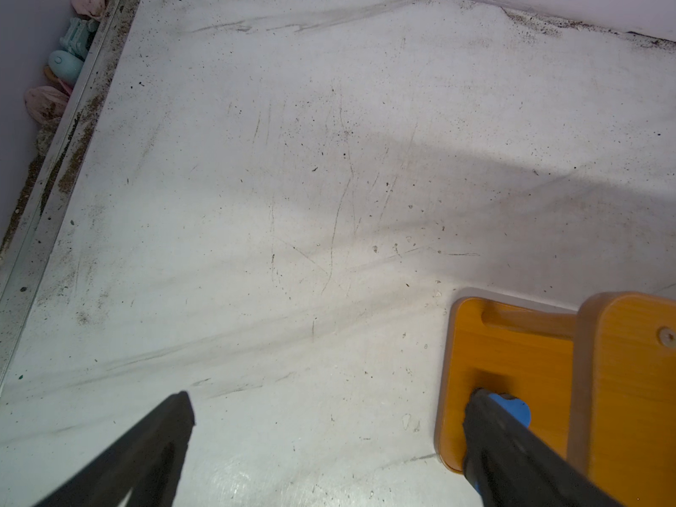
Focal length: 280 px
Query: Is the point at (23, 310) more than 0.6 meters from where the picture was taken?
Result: no
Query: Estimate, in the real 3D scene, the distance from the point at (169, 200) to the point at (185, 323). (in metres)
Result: I get 0.111 meters.
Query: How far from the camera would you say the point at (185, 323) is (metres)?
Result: The camera is 0.255 meters from the point at (185, 323).
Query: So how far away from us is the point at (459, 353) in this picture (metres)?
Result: 0.251 meters, roughly.
